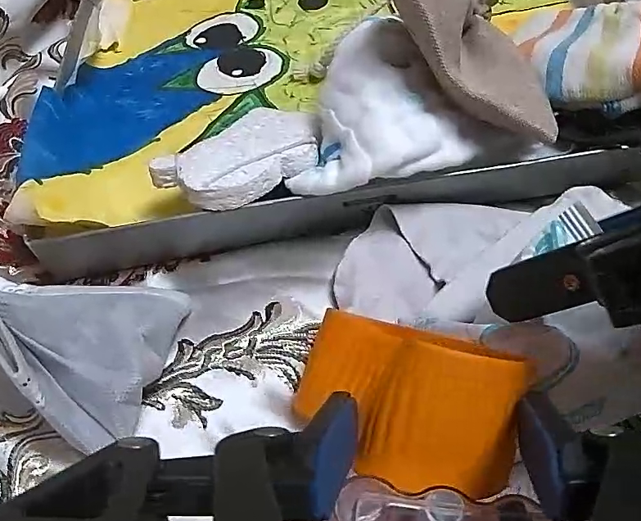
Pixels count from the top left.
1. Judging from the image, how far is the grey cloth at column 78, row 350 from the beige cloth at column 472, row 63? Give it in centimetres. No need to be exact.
21 centimetres
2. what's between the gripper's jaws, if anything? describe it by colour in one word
orange
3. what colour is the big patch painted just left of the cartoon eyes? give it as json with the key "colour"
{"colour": "blue"}
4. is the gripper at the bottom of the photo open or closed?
open, around an object
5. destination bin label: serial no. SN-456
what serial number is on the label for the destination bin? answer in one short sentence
the serial number on the label is SN-456.
